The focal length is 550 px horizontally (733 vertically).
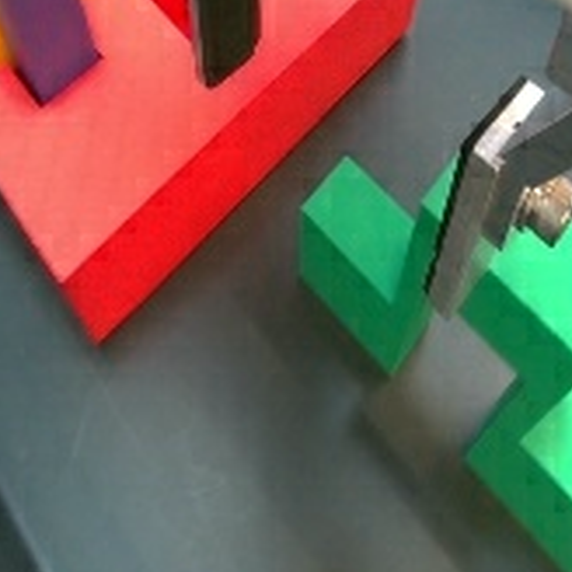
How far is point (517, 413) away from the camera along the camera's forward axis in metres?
0.194

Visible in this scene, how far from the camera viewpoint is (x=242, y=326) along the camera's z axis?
0.264m

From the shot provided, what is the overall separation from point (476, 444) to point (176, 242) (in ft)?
0.496

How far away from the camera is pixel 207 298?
270mm

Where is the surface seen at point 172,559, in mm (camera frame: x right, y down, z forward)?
(-47, 85, 227)

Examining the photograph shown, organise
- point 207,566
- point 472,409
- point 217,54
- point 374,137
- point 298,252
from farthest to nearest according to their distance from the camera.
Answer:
point 374,137, point 298,252, point 472,409, point 207,566, point 217,54

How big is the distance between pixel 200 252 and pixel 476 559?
0.540 feet

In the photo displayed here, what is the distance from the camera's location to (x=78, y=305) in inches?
9.02

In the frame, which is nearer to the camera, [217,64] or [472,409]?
[217,64]

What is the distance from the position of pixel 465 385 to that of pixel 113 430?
16.2cm

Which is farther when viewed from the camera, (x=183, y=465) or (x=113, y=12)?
(x=113, y=12)

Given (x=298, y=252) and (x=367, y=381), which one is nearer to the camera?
(x=367, y=381)

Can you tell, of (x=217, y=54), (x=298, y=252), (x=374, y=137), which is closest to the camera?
(x=217, y=54)

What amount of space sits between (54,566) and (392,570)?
139mm

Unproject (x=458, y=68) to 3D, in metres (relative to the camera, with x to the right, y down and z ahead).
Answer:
(0.104, -0.098, 0.323)

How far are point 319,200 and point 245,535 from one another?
0.364ft

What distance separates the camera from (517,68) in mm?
323

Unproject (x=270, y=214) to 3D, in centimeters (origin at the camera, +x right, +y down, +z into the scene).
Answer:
(-0.8, -2.8, 28.6)

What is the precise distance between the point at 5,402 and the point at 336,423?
5.95 inches

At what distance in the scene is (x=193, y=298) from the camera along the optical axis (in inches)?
10.61

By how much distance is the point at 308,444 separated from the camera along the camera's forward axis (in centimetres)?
24.4

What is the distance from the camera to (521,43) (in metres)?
0.330

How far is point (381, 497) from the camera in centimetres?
23.7
